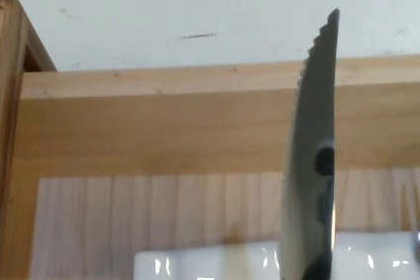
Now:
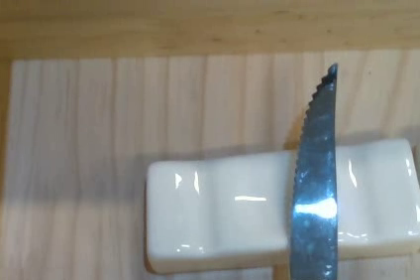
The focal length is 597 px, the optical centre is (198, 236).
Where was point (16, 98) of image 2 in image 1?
[41, 205]
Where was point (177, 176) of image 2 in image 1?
[156, 262]
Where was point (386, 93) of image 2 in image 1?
hidden
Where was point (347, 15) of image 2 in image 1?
[272, 151]
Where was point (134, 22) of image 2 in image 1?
[125, 155]
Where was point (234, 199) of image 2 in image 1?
[196, 279]
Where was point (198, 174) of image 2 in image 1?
[170, 260]
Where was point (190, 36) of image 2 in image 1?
[165, 163]
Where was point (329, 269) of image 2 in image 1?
moved
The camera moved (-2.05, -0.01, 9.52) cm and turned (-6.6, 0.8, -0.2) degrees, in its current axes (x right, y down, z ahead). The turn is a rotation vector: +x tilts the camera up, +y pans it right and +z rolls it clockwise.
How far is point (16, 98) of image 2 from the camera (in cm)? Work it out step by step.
Same point in image 1: (41, 205)
Lens distortion: small
Without the rotation = (41, 205) rotated by (6.6, -0.8, 0.2) degrees = (30, 134)
Parallax in y = 134 − 98 = 36 px
Pixels from centre = 134 − 236 = -102 px
Depth = (focal length × move down − pixels from centre × move ahead) / parallax = (597 × (-0.01) − (-102) × 9.52) / 36 = (-5.97 − (-971.04)) / 36 = 965.07 / 36 = 26.8 cm
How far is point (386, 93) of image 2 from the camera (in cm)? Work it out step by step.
Same point in image 1: hidden, so can't triangulate
Depth by eye ≈ 25.3 cm
